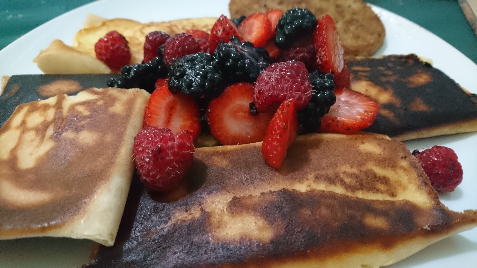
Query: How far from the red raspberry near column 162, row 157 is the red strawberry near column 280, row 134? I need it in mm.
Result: About 38 millimeters apart.
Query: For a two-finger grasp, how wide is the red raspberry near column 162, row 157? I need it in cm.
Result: 1.9 centimeters, roughly.
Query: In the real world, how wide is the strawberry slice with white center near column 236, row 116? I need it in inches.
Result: My estimate is 0.9 inches.
